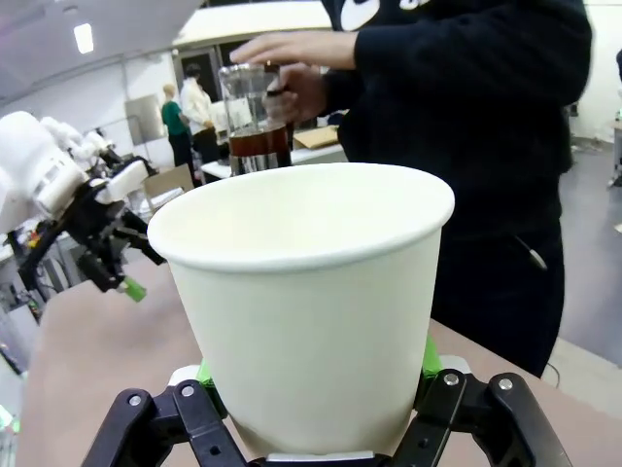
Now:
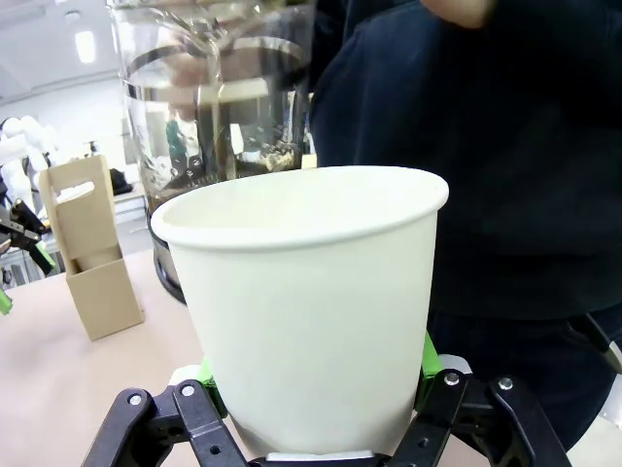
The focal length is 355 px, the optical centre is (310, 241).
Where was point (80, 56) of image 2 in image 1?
[79, 48]
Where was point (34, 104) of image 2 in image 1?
[36, 99]
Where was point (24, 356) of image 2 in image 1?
[139, 335]
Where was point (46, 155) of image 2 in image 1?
[68, 150]
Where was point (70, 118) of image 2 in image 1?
[74, 108]
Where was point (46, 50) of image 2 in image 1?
[45, 46]
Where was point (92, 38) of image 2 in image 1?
[90, 29]
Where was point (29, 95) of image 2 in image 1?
[30, 91]
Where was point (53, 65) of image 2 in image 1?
[53, 59]
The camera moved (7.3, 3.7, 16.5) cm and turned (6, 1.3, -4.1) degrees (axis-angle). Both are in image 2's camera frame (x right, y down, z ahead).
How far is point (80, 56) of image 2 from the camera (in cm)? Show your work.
Match in image 1: (79, 48)
Lens distortion: too large to triangulate
Depth ≈ 364.0 cm
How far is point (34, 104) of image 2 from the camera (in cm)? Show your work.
Match in image 1: (36, 99)
Lens distortion: too large to triangulate
Depth ≈ 422.2 cm
